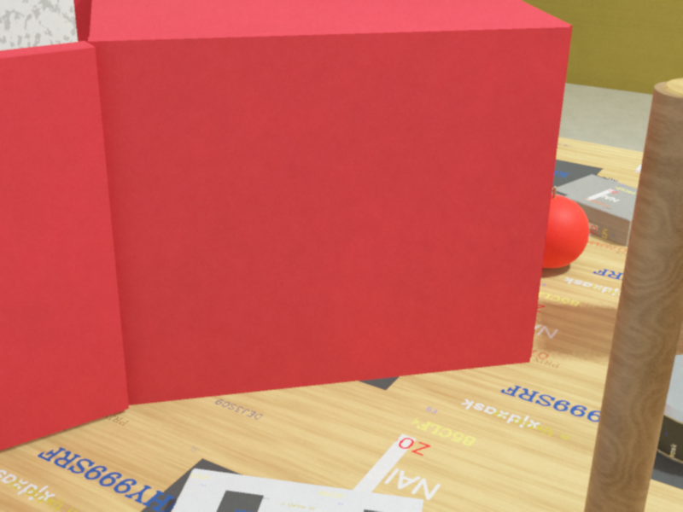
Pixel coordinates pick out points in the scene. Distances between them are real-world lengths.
Point 450,37 and point 543,293 are 283 mm apart.
Of point 450,37 and point 481,381, the one sitting further away is point 481,381.
Between point 354,343 and point 678,304, the more distant from the lens is point 354,343.
